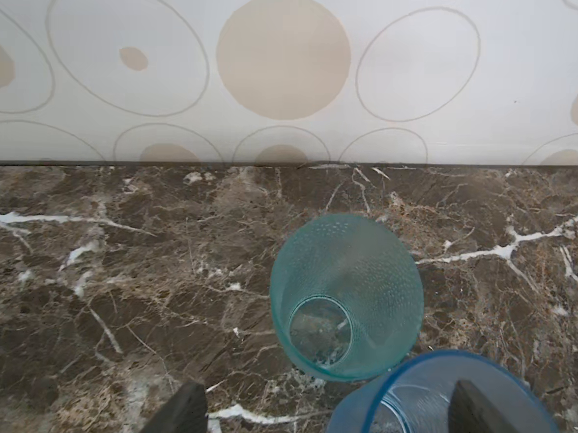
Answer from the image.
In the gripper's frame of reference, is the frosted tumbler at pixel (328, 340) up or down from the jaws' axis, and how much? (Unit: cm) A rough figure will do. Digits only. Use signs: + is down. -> 12
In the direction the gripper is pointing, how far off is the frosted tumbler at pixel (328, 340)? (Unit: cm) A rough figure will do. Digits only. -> 13
